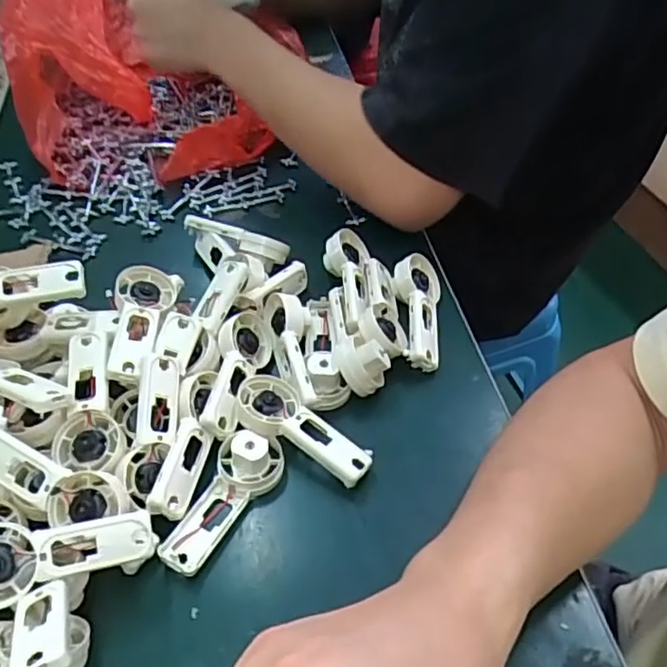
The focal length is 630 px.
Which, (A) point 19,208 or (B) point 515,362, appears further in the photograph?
(B) point 515,362

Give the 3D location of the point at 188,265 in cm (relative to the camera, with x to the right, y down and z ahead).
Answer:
(-12.4, -5.8, 54.0)

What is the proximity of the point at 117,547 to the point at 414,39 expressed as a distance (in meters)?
0.394

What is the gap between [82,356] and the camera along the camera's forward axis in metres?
0.392

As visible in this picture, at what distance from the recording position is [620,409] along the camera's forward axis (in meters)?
0.341

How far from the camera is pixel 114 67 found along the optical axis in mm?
579

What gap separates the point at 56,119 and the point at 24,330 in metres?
0.260

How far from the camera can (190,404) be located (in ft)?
1.280

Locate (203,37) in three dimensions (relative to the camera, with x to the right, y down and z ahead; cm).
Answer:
(-10.5, -24.0, 51.2)

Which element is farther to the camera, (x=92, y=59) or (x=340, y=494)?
(x=92, y=59)

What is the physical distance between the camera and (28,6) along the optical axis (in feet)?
1.883

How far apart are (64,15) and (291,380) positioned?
0.430 meters

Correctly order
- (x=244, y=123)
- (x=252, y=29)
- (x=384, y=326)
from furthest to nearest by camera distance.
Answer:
(x=244, y=123) > (x=252, y=29) > (x=384, y=326)

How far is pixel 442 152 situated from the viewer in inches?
18.19

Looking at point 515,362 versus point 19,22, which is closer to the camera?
point 19,22

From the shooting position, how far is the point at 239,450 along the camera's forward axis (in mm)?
374

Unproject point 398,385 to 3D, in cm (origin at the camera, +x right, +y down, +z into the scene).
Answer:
(4.4, 3.5, 42.8)

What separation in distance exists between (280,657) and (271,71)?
0.444m

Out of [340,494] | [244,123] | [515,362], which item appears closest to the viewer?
[340,494]

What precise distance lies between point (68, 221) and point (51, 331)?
0.580 feet

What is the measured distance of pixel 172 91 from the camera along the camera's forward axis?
67.7cm

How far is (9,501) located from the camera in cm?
34.6

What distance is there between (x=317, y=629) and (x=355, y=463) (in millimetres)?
171
